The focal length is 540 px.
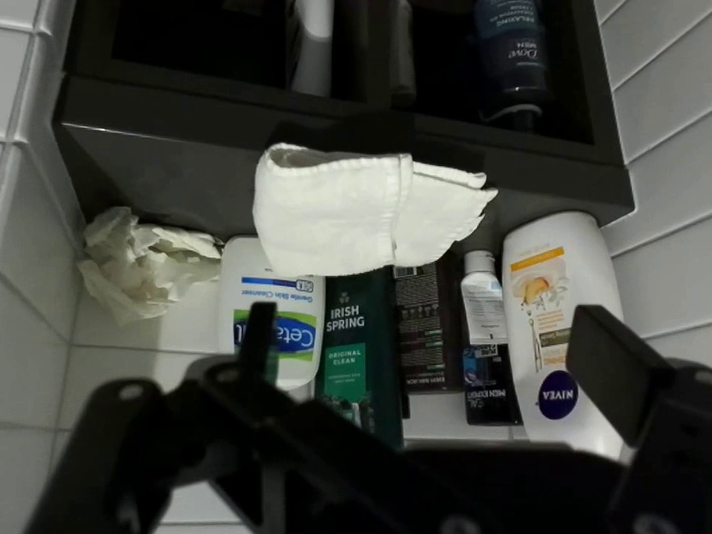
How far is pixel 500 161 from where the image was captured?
435 mm

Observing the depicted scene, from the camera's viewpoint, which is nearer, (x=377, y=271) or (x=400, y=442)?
(x=400, y=442)

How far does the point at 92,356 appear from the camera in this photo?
473 millimetres

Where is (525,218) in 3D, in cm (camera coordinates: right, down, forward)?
(14.5, -4.2, 47.7)

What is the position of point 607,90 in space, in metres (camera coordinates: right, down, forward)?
(0.224, -0.158, 0.500)

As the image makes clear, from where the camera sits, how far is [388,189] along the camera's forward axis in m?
0.383

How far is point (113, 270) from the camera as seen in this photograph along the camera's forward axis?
0.460 meters

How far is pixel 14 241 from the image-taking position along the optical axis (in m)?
0.296

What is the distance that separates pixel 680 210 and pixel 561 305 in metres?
0.111

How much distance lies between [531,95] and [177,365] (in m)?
0.409

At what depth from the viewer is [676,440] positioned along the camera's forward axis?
9.2cm

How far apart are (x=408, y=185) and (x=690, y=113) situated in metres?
0.226

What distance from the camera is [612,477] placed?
0.297 ft

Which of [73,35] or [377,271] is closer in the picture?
[73,35]

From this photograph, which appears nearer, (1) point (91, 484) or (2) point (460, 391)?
(1) point (91, 484)

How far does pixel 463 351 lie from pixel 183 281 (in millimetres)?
272

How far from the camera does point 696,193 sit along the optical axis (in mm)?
414

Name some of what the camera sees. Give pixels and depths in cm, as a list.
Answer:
- cetaphil [297,329]: 49.7 cm
- wall [32,348]: 35.7 cm
- nivea [535,296]: 46.3 cm
- brown bottle [423,334]: 52.6 cm
- green bottle [362,342]: 49.3 cm
- crumpled wad [134,268]: 47.4 cm
